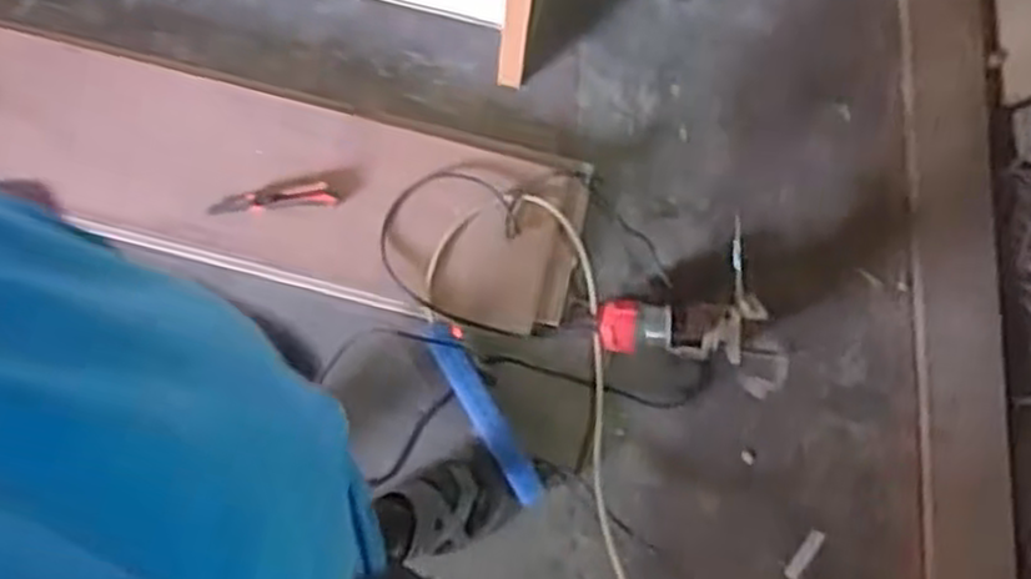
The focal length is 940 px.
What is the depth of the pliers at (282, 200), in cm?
143.1
